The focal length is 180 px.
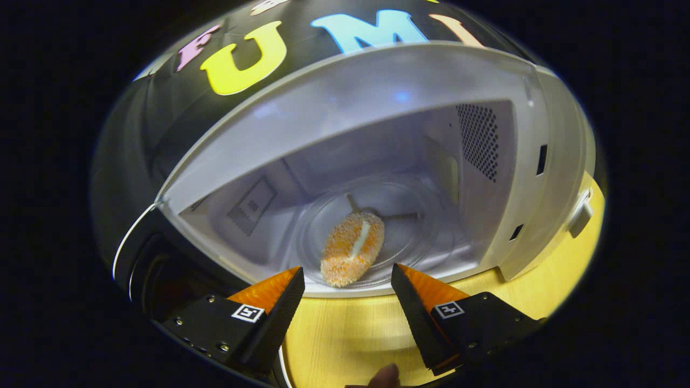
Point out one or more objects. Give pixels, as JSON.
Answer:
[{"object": "microwave oven", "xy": [550, 178]}, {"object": "glass turntable", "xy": [409, 226]}]

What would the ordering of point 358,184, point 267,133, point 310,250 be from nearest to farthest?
point 267,133 < point 310,250 < point 358,184

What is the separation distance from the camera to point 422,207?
222mm

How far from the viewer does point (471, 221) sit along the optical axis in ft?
0.471

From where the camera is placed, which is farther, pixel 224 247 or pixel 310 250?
pixel 310 250

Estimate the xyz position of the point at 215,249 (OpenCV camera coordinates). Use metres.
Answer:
(-0.139, 0.063, 0.139)

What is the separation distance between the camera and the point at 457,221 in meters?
0.177

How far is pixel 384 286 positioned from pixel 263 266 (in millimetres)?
154

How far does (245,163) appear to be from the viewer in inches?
2.76

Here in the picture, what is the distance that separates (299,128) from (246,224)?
0.202 m

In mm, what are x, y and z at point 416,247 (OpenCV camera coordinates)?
(82, 66, 182)

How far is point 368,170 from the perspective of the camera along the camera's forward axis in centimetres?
31.4

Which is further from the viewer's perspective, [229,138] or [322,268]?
[322,268]

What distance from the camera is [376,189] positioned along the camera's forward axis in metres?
0.288

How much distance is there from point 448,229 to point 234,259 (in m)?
0.254

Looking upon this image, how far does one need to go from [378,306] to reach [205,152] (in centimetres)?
23.7

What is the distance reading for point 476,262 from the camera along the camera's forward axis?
132 millimetres

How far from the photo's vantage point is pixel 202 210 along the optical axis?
0.136m
